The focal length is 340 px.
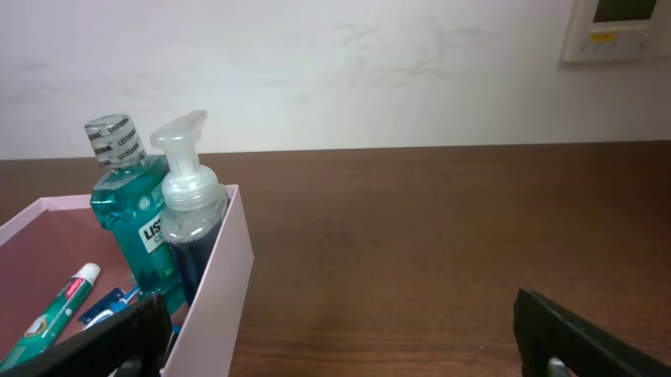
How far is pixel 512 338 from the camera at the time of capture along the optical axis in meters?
0.274

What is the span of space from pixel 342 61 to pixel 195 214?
38.8cm

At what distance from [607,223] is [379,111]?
0.357m

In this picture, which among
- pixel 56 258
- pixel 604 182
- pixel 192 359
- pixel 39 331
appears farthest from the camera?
pixel 604 182

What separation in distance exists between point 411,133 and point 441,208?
207 mm

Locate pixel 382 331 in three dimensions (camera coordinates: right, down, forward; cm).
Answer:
(4.2, 12.2, 28.7)

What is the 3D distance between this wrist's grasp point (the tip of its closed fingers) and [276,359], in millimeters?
206

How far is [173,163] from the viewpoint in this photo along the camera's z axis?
0.253 meters

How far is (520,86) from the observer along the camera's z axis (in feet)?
1.832

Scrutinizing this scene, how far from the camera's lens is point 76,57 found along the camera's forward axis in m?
0.567

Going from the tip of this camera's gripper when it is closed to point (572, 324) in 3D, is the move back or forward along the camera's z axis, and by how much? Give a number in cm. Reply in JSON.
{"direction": "back", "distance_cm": 2.5}

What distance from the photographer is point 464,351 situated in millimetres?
267

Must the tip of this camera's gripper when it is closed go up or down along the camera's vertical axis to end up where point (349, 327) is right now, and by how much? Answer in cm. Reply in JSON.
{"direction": "down", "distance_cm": 8.5}

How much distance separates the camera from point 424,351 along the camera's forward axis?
268 mm

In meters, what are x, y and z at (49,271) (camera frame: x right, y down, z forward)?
(-0.274, 0.082, 0.326)

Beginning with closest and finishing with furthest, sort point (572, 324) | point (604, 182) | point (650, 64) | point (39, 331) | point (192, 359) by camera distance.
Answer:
point (572, 324)
point (192, 359)
point (39, 331)
point (604, 182)
point (650, 64)

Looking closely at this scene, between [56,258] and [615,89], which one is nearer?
[56,258]

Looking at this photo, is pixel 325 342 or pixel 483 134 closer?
pixel 325 342

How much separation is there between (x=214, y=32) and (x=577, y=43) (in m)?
0.561

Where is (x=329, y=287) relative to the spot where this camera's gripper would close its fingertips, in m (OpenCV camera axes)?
(-0.002, 0.063, 0.238)

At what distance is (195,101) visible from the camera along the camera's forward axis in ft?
1.954

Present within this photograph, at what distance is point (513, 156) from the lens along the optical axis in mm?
565

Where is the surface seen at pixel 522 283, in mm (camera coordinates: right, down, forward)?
(182, 92, 324)

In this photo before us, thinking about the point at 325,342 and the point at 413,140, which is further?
the point at 413,140

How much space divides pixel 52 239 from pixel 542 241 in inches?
20.08

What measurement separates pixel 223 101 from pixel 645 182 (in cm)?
65.5

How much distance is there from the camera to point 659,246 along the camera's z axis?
0.358 m
